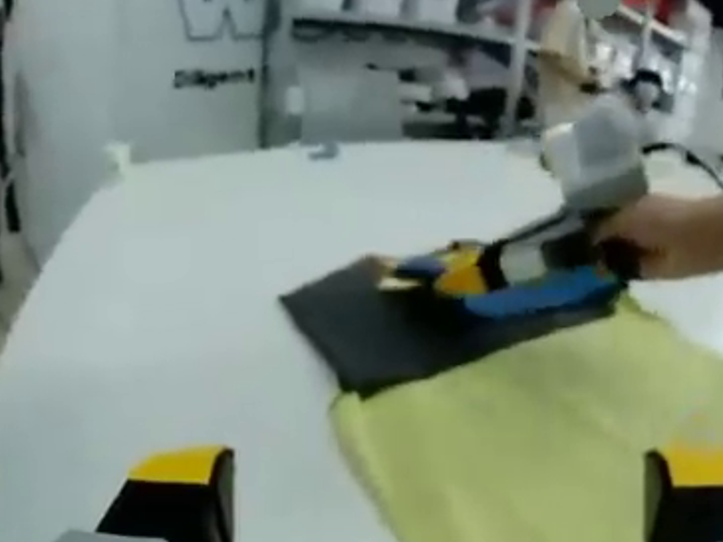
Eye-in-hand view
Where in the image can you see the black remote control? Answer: I can't spot any black remote control.
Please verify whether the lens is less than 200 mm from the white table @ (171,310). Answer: No
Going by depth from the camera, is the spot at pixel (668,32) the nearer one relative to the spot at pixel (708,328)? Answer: No
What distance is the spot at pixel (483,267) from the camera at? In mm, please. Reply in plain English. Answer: From where the picture was taken, the spot at pixel (483,267) is about 303 mm away.
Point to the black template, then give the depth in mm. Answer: (370,320), 375 mm
